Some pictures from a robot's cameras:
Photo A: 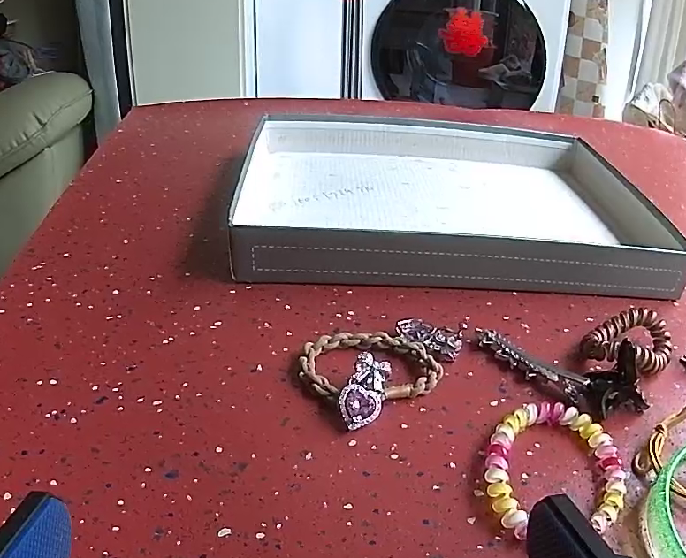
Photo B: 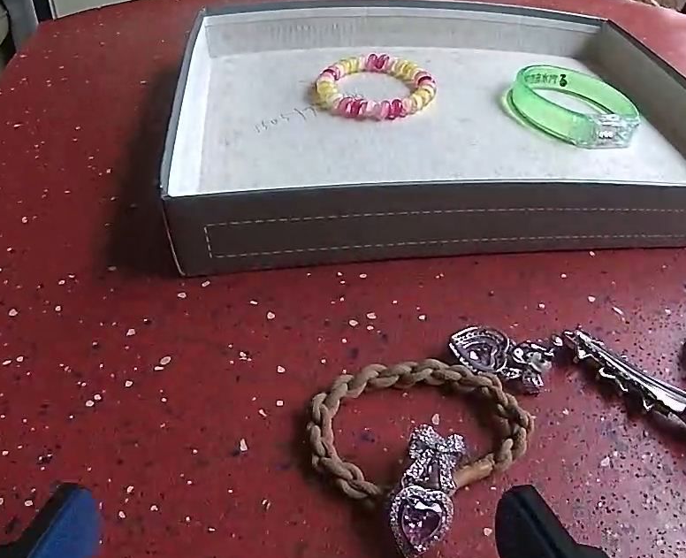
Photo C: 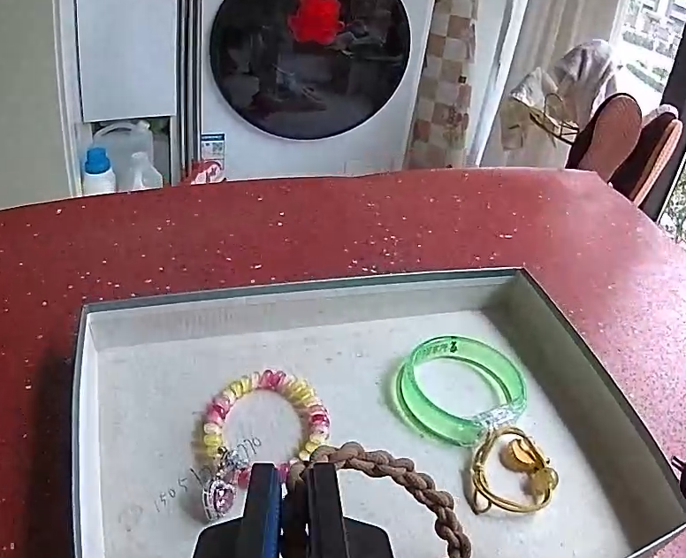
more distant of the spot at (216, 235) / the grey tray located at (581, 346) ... The spot at (216, 235)
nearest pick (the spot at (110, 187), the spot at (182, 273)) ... The spot at (182, 273)
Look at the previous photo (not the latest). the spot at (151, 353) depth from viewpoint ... 0.169 m
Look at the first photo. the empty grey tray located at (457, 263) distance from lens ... 0.298 m
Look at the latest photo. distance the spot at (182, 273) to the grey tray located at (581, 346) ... 0.273 m
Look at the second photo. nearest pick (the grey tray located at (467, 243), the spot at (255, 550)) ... The spot at (255, 550)
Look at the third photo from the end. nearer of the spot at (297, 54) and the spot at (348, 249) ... The spot at (348, 249)
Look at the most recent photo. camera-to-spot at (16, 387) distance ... 0.272 m
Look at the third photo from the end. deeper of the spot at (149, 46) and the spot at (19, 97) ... The spot at (149, 46)
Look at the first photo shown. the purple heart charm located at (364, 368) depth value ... 0.228 m
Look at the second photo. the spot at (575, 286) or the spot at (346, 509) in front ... The spot at (346, 509)
